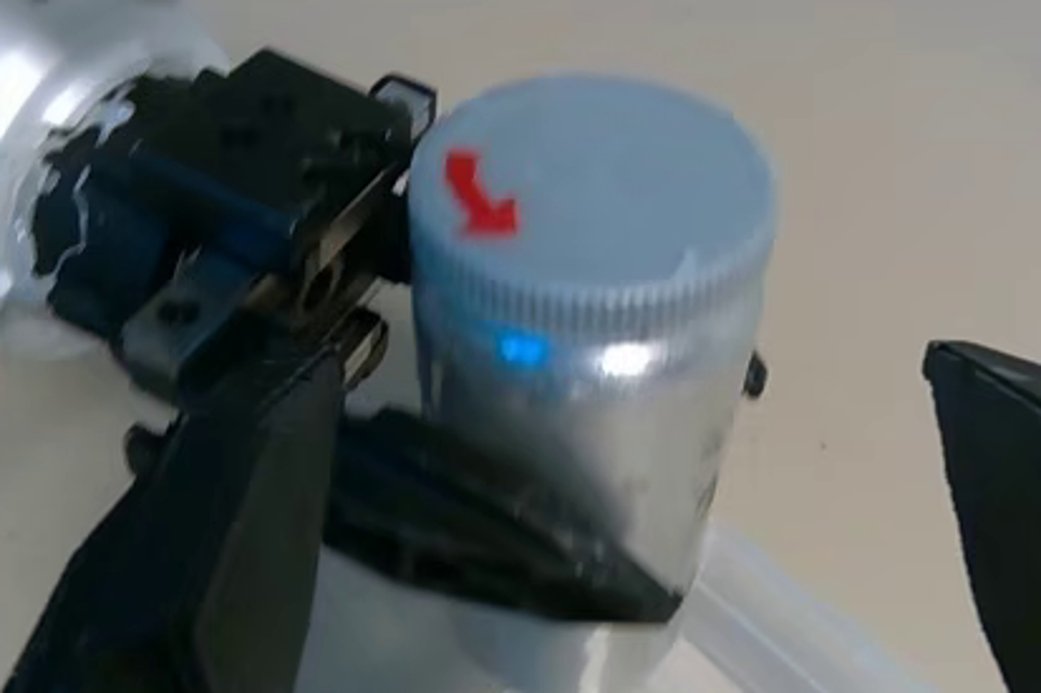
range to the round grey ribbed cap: 5.7 inches
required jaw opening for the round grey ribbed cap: 2.1 inches
